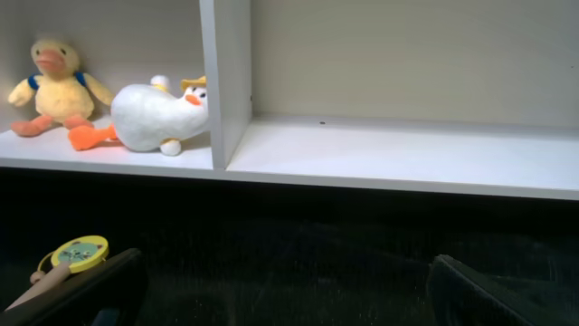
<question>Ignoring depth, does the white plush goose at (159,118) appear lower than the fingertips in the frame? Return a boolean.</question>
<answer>False</answer>
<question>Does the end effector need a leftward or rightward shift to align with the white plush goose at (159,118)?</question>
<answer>left</answer>
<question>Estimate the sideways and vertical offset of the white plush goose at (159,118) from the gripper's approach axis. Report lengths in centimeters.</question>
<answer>14.0 left and 2.9 down</answer>
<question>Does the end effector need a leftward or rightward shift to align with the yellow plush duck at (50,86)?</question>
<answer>left</answer>
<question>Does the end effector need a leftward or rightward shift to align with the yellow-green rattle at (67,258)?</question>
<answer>left</answer>
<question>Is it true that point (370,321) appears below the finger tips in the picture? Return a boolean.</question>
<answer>True</answer>
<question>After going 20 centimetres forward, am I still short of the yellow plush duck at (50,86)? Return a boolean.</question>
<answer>True</answer>
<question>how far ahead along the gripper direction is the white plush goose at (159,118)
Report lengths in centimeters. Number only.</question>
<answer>22.2</answer>
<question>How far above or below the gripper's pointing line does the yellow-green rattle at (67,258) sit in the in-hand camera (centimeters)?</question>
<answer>14.6 down</answer>
